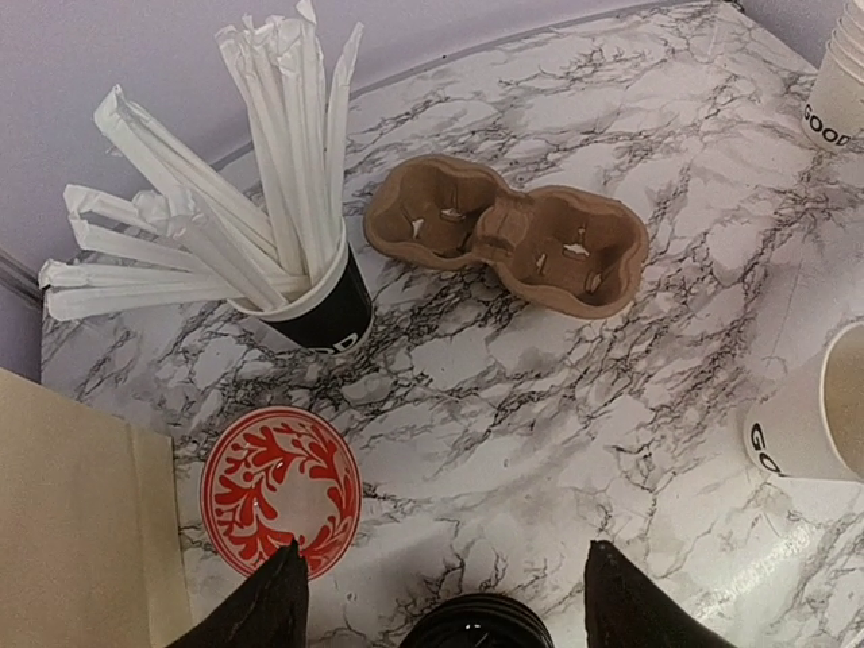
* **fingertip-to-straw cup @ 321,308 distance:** 20.2 centimetres
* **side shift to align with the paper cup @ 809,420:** Right 19.8 centimetres
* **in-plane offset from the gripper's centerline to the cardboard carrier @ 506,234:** Right 4.6 centimetres, up 1.8 centimetres
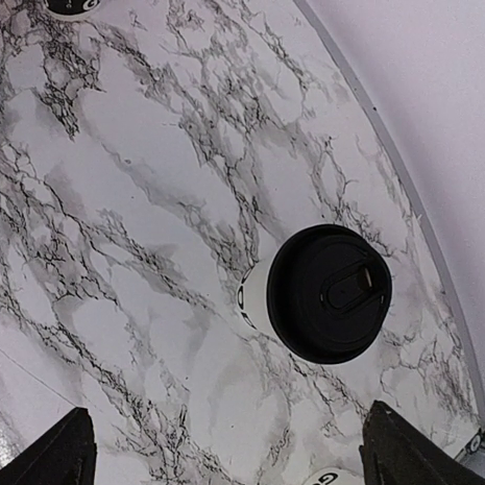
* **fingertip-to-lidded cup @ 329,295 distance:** 12.9 centimetres
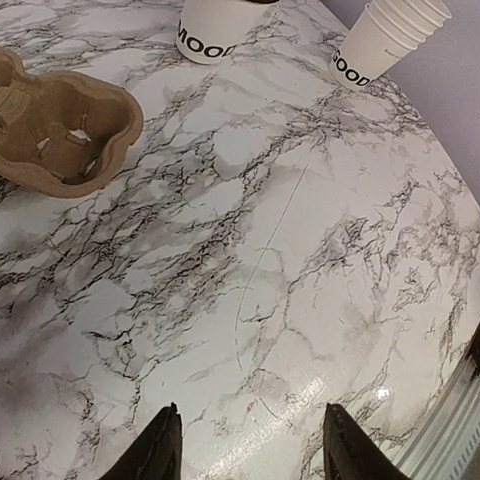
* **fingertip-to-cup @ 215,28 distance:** 33.4 centimetres
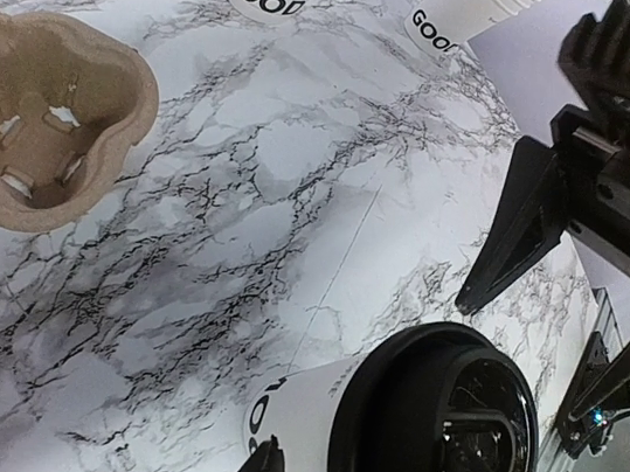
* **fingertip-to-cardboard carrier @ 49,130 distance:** 20.9 centimetres
